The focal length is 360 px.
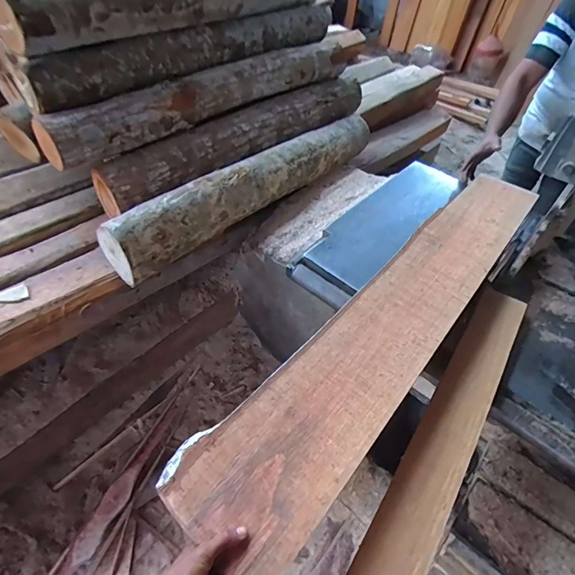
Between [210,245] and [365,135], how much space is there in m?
0.785

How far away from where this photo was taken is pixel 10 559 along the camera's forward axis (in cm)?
106.6

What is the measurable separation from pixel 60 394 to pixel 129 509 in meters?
0.436

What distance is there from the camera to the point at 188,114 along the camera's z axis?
3.503 feet

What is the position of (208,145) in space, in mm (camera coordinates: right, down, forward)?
(-240, -431, 1097)

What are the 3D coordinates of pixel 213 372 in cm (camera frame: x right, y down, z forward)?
(-29.7, 34.4, 145.4)

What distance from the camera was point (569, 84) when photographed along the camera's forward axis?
1.217m

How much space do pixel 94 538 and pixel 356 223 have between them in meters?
1.215

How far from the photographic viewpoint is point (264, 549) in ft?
1.506

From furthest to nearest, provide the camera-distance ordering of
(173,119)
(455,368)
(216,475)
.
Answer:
(173,119) > (455,368) > (216,475)

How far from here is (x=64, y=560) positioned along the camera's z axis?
104.2cm

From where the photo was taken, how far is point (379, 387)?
60.6 cm

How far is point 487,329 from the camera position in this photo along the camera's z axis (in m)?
0.765

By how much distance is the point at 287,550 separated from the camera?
45.9 centimetres

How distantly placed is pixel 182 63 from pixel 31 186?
59.1 cm

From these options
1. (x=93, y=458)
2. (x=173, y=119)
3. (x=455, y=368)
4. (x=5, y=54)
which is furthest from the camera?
(x=93, y=458)

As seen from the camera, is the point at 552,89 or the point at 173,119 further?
the point at 552,89

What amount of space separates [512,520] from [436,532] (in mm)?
352

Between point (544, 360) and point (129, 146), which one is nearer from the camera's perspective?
point (544, 360)

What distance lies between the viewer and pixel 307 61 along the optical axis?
1.272 meters

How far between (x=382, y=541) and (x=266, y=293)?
83.5 cm

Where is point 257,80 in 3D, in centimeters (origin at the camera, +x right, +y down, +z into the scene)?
(-9.8, -67.0, 116.9)

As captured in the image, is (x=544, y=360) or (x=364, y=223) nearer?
(x=544, y=360)
